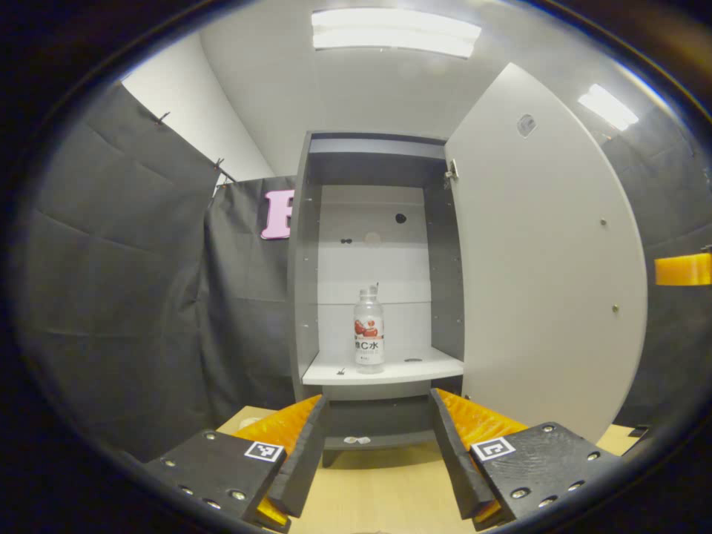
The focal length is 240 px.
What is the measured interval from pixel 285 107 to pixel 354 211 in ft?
6.950

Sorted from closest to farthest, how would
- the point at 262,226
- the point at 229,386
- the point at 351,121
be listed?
the point at 229,386 < the point at 262,226 < the point at 351,121

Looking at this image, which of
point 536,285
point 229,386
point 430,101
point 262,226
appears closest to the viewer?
point 536,285

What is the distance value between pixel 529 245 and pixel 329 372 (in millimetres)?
481

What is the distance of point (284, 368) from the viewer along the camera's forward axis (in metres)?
0.949

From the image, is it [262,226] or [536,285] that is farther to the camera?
[262,226]

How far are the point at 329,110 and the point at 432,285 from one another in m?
2.368

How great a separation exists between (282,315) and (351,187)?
2.287ft

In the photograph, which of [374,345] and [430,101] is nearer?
[374,345]

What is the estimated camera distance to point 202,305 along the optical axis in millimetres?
996

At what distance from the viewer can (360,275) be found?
2.410ft

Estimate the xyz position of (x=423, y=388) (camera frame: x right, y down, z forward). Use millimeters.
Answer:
(214, 454, 662)

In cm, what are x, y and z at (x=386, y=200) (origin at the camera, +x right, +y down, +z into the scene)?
(10.3, -26.4, 79.3)

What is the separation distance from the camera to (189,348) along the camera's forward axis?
0.852 metres

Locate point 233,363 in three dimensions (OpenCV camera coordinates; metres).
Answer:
(-0.585, 0.512, 0.928)

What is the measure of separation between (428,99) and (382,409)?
8.878ft

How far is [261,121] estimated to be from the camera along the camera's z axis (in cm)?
202.8

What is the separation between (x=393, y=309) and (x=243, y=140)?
266.2 cm

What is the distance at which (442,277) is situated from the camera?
2.055 feet

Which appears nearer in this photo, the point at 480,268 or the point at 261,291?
the point at 480,268

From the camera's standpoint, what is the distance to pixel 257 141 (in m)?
2.423

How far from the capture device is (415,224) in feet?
2.566

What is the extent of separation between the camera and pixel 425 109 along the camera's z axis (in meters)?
1.877
